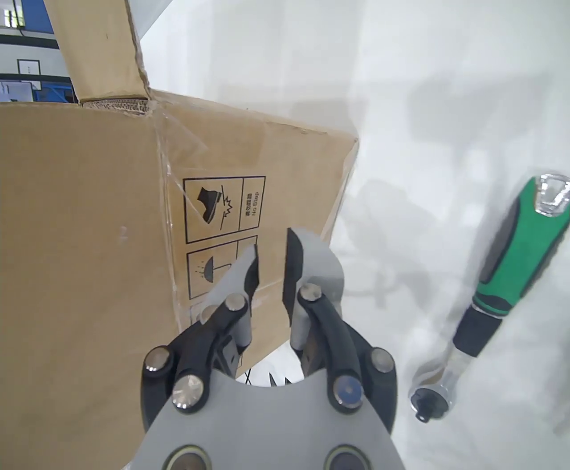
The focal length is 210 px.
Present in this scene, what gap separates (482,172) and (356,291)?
14.5 cm

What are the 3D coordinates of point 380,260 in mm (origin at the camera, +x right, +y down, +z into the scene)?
(90, 27, 196)

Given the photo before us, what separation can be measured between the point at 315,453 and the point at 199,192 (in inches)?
3.74

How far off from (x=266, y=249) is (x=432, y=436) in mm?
244

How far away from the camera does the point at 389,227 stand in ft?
0.603

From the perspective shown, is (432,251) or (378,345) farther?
(378,345)

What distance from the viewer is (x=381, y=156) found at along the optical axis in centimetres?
17.5

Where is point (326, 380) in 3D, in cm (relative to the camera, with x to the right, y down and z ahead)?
(1.3, 4.3, 6.1)

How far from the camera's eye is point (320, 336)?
74 millimetres

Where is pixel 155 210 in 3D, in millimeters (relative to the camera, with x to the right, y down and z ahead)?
(-52, -8, 89)

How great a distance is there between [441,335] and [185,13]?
56.9cm

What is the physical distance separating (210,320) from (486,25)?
218 millimetres

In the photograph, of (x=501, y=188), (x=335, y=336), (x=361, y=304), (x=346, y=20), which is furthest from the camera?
(x=361, y=304)

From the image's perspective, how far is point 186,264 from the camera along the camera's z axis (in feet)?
0.363

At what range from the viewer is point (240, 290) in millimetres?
93

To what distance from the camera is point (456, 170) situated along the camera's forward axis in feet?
0.466

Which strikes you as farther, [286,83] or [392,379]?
[286,83]

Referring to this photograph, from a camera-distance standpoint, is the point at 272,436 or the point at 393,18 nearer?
the point at 272,436

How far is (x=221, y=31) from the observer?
283 millimetres

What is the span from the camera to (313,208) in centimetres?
17.6

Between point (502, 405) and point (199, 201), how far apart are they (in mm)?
257

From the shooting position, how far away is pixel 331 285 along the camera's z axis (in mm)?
92

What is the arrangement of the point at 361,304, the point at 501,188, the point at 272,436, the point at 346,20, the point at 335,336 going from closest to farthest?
the point at 272,436 < the point at 335,336 < the point at 501,188 < the point at 346,20 < the point at 361,304
